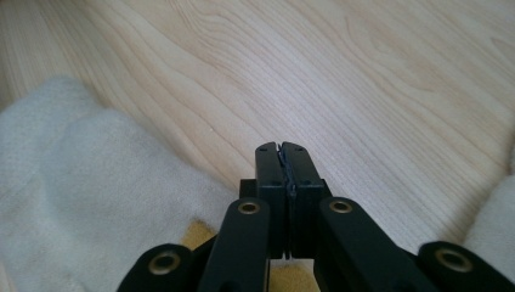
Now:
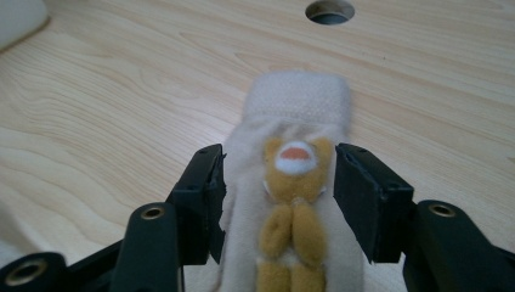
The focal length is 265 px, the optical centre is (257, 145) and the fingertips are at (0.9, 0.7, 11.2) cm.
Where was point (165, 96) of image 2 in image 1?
[382, 71]
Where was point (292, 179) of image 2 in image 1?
out of view
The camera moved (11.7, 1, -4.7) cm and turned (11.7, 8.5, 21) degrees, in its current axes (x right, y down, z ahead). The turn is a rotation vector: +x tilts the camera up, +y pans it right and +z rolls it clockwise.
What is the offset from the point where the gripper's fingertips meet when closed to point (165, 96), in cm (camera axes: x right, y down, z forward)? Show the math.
In image 1: (382, 71)
Lens distortion: small
With the camera's turn undone = (382, 71) rotated by (-11.7, -8.5, -21) degrees = (311, 99)
Shift in x = 311 − 165 = 146 px
Pixels from centre = 311 − 257 = 54 px
Depth = (focal length × move right − pixels from centre × move ahead) ÷ shift = (265 × 11.7 − 54 × (-4.7)) ÷ 146 = (3100.5 − (-253.8)) ÷ 146 = 3354.3 ÷ 146 = 23.0 cm
Right of the camera = (x − centre x) × depth ÷ focal length = (165 − 257) × 23.0 ÷ 265 = -8.0 cm
Down from the camera = (y − centre y) × depth ÷ focal length = (96 − 145) × 23.0 ÷ 265 = -4.3 cm
From the fingertips = (right, down, depth) − fingertips = (-8.0, -4.3, 23.0) − (0.9, 0.7, 11.2) = (-8.9, -5.0, 11.8) cm
If I closed now, would that point be between the fingertips? no
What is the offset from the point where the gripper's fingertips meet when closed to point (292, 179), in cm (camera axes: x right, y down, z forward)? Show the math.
In image 1: out of view, so can't triangulate
Depth ≈ 14.1 cm
Right of the camera = (x − centre x) × depth ÷ focal length = (292 − 257) × 14.1 ÷ 265 = 1.9 cm
Down from the camera = (y − centre y) × depth ÷ focal length = (179 − 145) × 14.1 ÷ 265 = 1.8 cm
From the fingertips = (right, down, depth) − fingertips = (1.9, 1.8, 14.1) − (0.9, 0.7, 11.2) = (1.0, 1.1, 2.9) cm
If I closed now, would that point be between the fingertips? no
